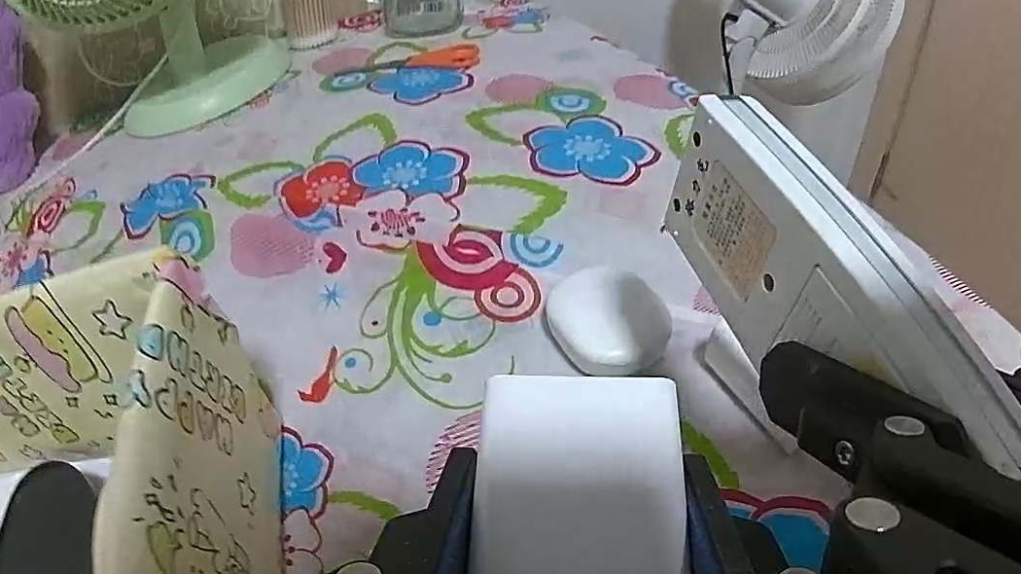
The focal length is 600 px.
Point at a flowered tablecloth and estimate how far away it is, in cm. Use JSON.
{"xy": [410, 157], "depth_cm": 35.8}
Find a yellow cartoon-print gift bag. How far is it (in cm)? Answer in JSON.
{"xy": [80, 410], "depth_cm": 16.7}
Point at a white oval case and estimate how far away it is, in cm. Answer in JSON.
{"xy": [610, 314], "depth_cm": 24.4}
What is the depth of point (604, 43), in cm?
49.7
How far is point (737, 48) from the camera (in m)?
0.71
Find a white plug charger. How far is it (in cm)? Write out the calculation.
Location: (576, 497)
Edges: (474, 499), (687, 502)
Apparent size = √((687 - 474)² + (502 - 499)²) = 213 px
True size ≈ 3.8 cm
Depth = focal length × true size / apparent size = 600 × 3.8 / 213 = 10.7 cm
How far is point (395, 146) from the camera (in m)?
0.37
